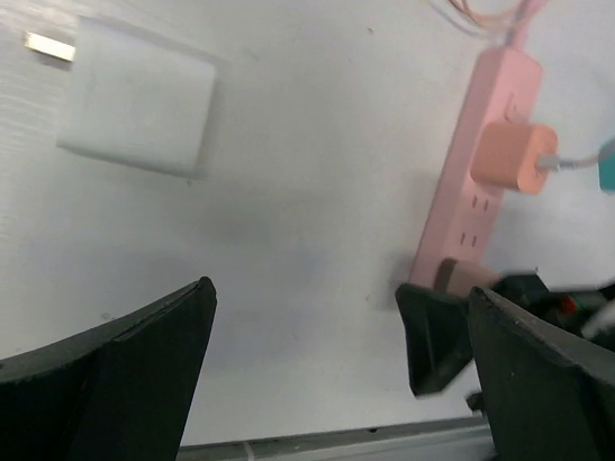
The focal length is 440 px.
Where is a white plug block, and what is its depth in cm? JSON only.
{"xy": [136, 109], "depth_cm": 18.8}
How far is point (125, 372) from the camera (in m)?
0.093
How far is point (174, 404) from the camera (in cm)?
11.8
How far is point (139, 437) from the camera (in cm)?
10.0
